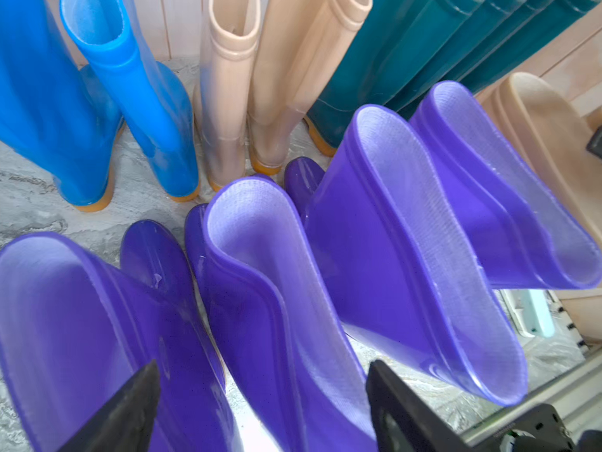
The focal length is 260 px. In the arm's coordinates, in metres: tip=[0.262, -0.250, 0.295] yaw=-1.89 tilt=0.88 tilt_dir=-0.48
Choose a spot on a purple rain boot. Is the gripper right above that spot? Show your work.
Purple rain boot: pixel (416, 302)
Going straight down, the gripper lands at: (224, 349)
Error right in the image: about 0.092 m
Error up in the image: about 0.027 m
Image right, in the arm's axes = (cos(yaw), sin(yaw)) = (cos(-1.89), sin(-1.89)) = (-0.314, -0.949)
Image up, in the arm's axes = (-sin(yaw), cos(yaw)) = (0.949, -0.314)
Move = error right * image right + error up * image up = 0.092 * (-0.314, -0.949) + 0.027 * (0.949, -0.314) = (-0.003, -0.096) m
New position = tip + move = (0.262, -0.250) + (-0.003, -0.096) = (0.259, -0.346) m
Length of the move = sqrt((-0.003)^2 + (-0.096)^2) = 0.096 m
Lined up (within 0.02 m)? 0.096 >= 0.02, so no
